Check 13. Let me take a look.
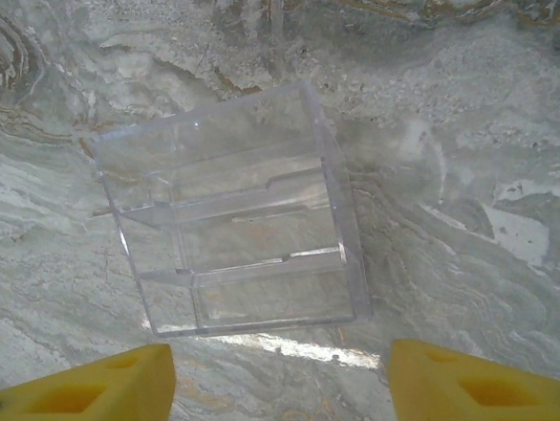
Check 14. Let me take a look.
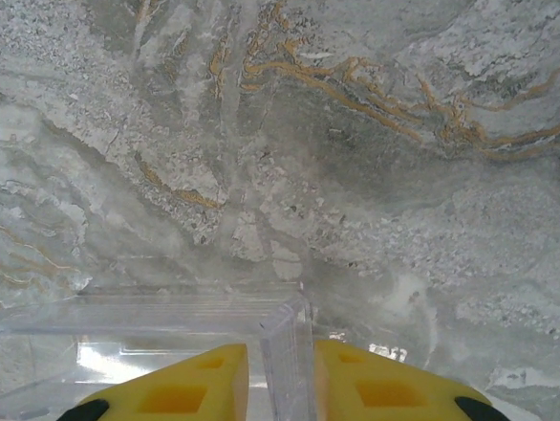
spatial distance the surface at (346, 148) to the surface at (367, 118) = 1.3 cm
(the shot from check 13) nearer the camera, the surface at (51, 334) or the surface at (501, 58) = the surface at (501, 58)
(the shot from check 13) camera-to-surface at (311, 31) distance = 20.0 cm
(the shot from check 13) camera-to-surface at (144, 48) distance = 22.6 cm
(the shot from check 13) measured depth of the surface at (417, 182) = 19.2 cm
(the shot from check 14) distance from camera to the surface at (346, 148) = 13.3 cm
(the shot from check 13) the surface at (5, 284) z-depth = 27.2 cm
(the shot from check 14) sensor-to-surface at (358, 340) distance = 14.8 cm
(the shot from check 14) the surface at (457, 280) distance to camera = 13.7 cm
